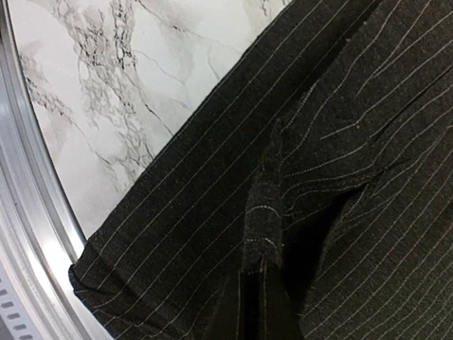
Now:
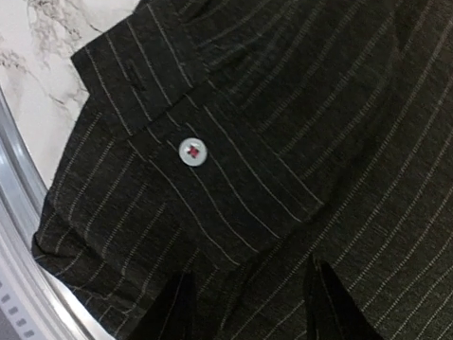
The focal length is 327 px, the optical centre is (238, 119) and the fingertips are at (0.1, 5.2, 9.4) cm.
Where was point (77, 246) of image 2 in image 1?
[118, 286]
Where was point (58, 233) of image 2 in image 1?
[102, 274]
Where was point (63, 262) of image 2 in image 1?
[104, 297]
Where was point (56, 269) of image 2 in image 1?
[98, 302]
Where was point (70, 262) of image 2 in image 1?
[111, 298]
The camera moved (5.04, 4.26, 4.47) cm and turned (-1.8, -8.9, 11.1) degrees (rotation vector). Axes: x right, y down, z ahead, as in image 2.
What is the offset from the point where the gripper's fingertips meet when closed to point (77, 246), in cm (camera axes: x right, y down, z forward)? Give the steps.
In image 1: (118, 286)
Lens distortion: significant, but it mostly cancels in the depth
Without the rotation = (118, 286) rotated by (1.8, 8.9, -11.1) degrees = (205, 282)
Disparity in x = 205 − 77 = 128 px
Pixels from centre = 205 − 238 = -33 px
Depth = (focal length × move right − pixels from centre × move ahead) / disparity = (327 × 5.04 − (-33) × 4.47) / 128 = (1648.08 − (-147.51)) / 128 = 1795.59 / 128 = 14.0 cm
Right of the camera ≈ -7.9 cm
Down from the camera ≈ 6.3 cm
From the fingertips = (right, down, depth) − fingertips = (-7.9, 6.3, 14.0) − (0.1, 5.2, 9.4) = (-8.0, 1.1, 4.6) cm
Between the fingers? no
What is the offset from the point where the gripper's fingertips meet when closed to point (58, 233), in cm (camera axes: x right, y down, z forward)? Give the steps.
In image 1: (102, 274)
Lens distortion: too large to triangulate
Estimated depth ≈ 13.5 cm
Right of the camera ≈ -8.7 cm
Down from the camera ≈ 5.5 cm
From the fingertips = (right, down, depth) − fingertips = (-8.7, 5.5, 13.5) − (0.1, 5.2, 9.4) = (-8.8, 0.3, 4.1) cm
Between the fingers? no
